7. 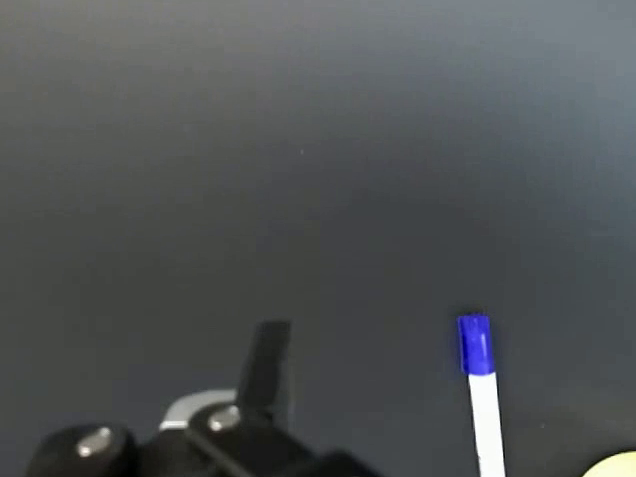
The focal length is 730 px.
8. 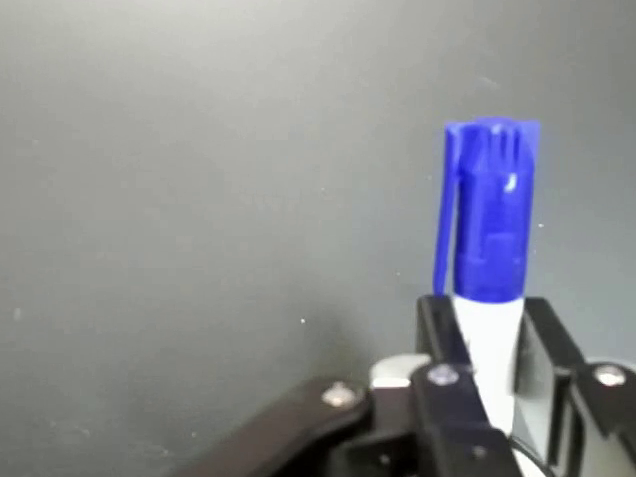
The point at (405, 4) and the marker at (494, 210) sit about 18.4 centimetres from each other.
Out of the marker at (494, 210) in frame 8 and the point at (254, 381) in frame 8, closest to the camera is the marker at (494, 210) in frame 8.
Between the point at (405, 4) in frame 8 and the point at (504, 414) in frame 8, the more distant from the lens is the point at (405, 4) in frame 8.
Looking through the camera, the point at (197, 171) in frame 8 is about 30.0 centimetres away.
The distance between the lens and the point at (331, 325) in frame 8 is 29.5 centimetres.
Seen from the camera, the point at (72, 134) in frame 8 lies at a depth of 29.9 centimetres.
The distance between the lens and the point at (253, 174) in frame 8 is 30.2 centimetres.
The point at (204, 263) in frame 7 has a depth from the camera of 46.6 centimetres.
